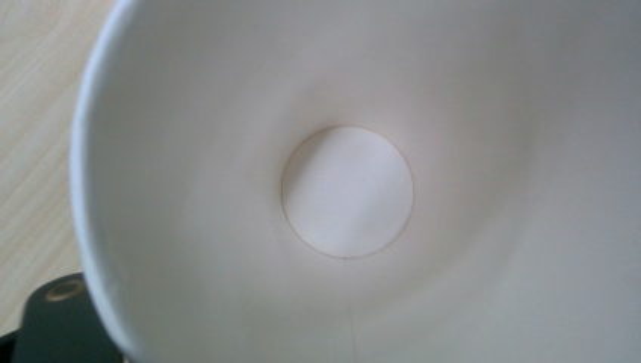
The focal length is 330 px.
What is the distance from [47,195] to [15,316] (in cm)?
5.6

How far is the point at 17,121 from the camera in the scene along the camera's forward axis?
0.15 meters

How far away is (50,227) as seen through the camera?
0.15 m

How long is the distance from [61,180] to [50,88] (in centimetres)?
4.5

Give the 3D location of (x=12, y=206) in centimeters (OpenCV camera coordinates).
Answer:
(-14.4, 1.2, 15.2)

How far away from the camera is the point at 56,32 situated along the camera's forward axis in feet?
0.52

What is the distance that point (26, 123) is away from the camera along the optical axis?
0.15m

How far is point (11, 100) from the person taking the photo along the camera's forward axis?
0.512ft

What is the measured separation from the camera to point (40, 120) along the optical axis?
155mm

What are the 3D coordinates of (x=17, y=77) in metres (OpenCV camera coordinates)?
(-0.146, -0.050, 0.157)

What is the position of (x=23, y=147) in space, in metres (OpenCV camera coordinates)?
(-0.141, -0.016, 0.154)

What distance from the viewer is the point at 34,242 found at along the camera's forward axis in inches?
5.96

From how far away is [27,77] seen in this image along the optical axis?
0.514 ft

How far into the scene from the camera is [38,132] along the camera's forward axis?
0.15 meters

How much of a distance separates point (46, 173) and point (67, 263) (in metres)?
0.04
